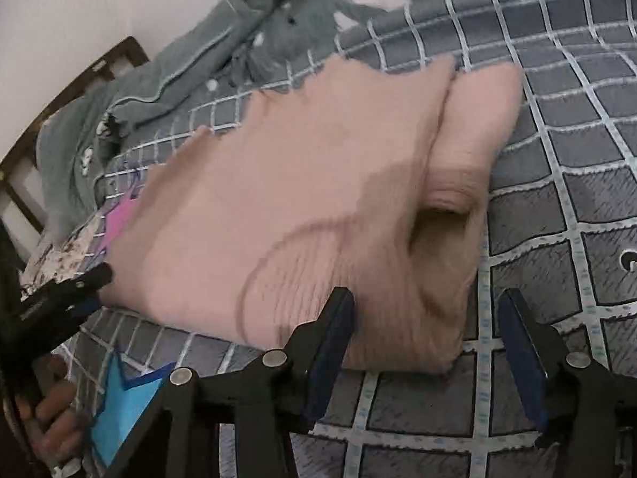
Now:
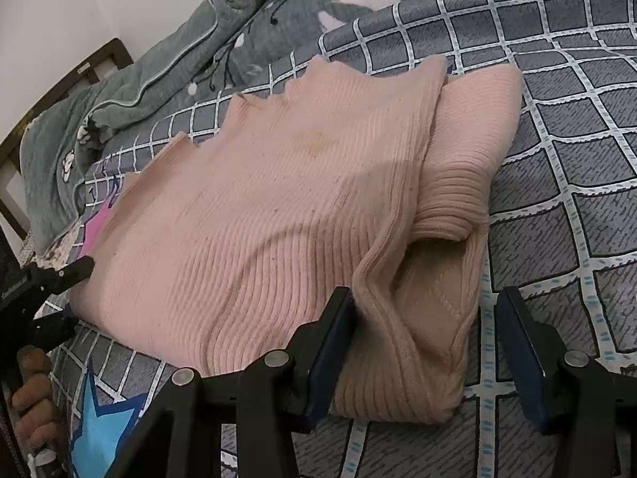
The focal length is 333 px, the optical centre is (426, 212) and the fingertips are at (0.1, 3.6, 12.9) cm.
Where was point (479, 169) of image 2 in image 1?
[481, 156]
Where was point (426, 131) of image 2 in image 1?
[435, 124]
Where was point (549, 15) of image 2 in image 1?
[551, 14]
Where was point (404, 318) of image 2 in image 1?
[413, 280]
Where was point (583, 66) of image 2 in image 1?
[581, 63]
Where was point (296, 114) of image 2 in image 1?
[314, 109]
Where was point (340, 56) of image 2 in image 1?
[356, 54]
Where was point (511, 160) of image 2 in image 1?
[510, 148]
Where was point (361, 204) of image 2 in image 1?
[376, 192]
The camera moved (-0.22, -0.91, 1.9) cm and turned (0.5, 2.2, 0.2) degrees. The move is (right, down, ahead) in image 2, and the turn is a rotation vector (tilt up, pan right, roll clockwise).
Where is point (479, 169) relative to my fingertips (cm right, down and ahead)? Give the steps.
Match in image 1: (481, 156)
Lens distortion: small
Without the rotation = (481, 156) rotated by (-0.5, -2.2, -0.2) degrees = (468, 159)
Disparity in x = 468 - 479 = -11 px
Pixels from centre = 468 - 426 = 42 px
Depth = (focal length · move right - pixels from centre · move ahead) / disparity = (333 · (-0.22) - 42 · 1.9) / (-11) = (-73.26 - 79.8) / (-11) = -153.06 / (-11) = 13.9 cm
Right of the camera = (x - centre x) · depth / focal length = (479 - 426) · 13.9 / 333 = 2.2 cm
Down from the camera = (y - centre y) · depth / focal length = (169 - 212) · 13.9 / 333 = -1.8 cm
Offset = (right, down, depth) - fingertips = (2.2, -1.8, 13.9) - (0.1, 3.6, 12.9) = (2.1, -5.4, 1.0) cm
Between the fingers? no
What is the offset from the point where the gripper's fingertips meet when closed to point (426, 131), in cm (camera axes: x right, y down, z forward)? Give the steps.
Match in image 1: (435, 124)
Lens distortion: small
Without the rotation = (435, 124) rotated by (-0.5, -2.2, -0.2) degrees = (422, 127)
Disparity in x = 422 - 426 = -4 px, too small to triangulate
Estimated depth ≈ 15.6 cm
Right of the camera = (x - centre x) · depth / focal length = (426 - 426) · 15.6 / 333 = 0.0 cm
Down from the camera = (y - centre y) · depth / focal length = (131 - 212) · 15.6 / 333 = -3.8 cm
Offset = (right, down, depth) - fingertips = (0.0, -3.8, 15.6) - (0.1, 3.6, 12.9) = (-0.1, -7.4, 2.7) cm
Between the fingers? no
